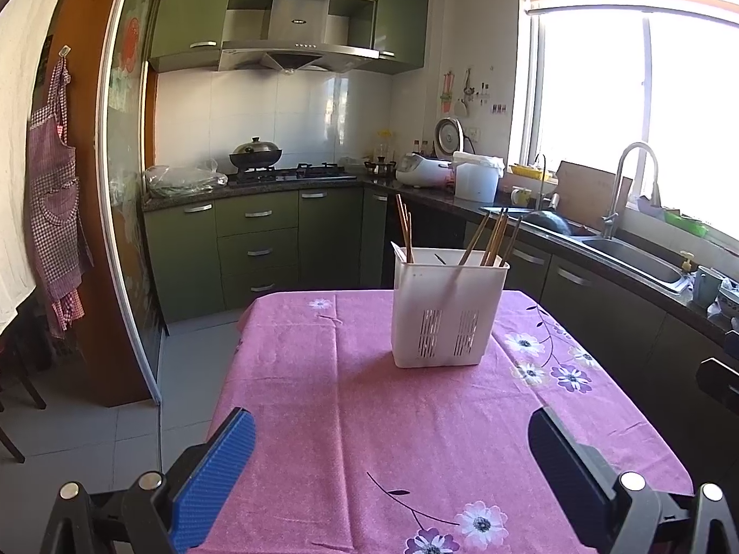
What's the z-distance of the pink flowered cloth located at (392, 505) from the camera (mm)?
280mm.
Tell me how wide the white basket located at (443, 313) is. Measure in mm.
140mm.
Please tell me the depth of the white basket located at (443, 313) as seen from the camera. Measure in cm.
42.5cm.
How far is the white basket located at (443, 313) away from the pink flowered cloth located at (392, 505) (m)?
0.243m.
